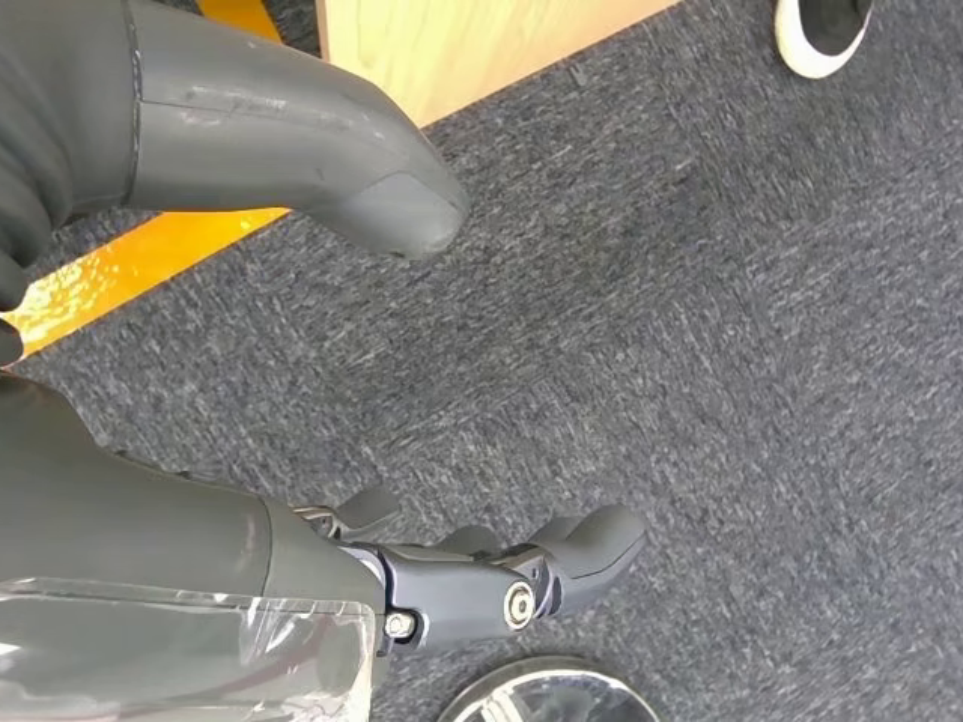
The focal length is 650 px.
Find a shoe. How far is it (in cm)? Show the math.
Pixel: (822, 53)
Opposite edges: (777, 39), (861, 39)
Size in pixels = 861 - 777 = 84 px
True size ≈ 10.7 cm
Depth = focal length · true size / size in pixels = 650 · 10.7 / 84 = 82.8 cm
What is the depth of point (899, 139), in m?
0.83
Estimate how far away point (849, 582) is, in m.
0.86
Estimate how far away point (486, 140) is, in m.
0.75
